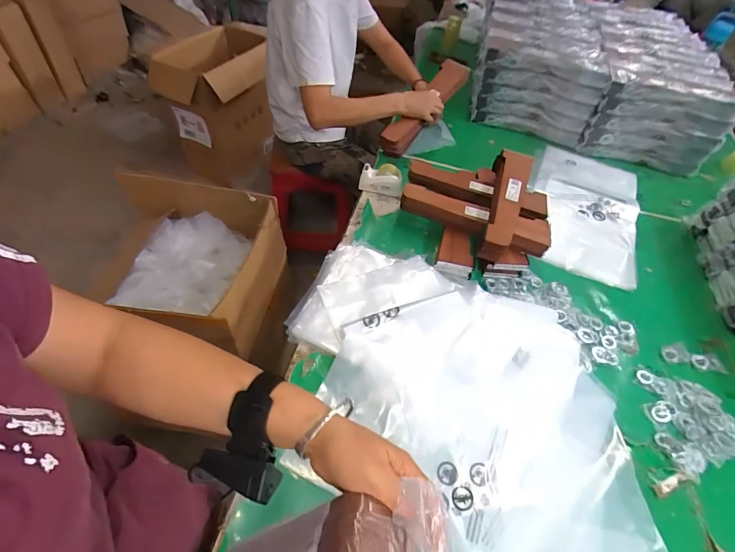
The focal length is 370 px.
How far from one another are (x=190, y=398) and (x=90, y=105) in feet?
8.389

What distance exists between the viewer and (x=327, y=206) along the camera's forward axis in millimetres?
1772

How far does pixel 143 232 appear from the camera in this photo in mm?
1610

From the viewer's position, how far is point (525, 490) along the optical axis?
0.594m

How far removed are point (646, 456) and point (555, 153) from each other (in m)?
0.946

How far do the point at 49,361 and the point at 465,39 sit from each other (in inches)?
80.77

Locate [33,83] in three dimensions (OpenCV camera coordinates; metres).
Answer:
(-1.554, -0.897, 1.728)

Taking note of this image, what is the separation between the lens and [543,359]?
0.725 metres

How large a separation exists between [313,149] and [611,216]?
0.921 meters

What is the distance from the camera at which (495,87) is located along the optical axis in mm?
1246

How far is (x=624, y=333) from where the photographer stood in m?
0.808

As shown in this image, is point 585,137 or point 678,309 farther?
point 585,137

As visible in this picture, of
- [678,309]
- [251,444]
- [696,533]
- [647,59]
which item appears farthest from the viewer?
[647,59]

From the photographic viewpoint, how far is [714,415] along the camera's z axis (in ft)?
2.265

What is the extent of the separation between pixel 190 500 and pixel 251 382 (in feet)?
1.021

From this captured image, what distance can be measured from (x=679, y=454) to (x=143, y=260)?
3.895 ft

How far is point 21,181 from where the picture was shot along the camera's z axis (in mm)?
1611

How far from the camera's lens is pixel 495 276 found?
86.9 centimetres

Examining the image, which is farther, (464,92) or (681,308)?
(464,92)

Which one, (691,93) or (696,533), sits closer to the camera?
(696,533)

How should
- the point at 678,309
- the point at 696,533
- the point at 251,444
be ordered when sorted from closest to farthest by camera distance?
the point at 251,444, the point at 696,533, the point at 678,309

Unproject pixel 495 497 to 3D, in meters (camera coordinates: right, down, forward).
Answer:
(0.203, 0.350, 0.586)

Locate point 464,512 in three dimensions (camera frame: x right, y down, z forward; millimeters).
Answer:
(150, 366, 576)
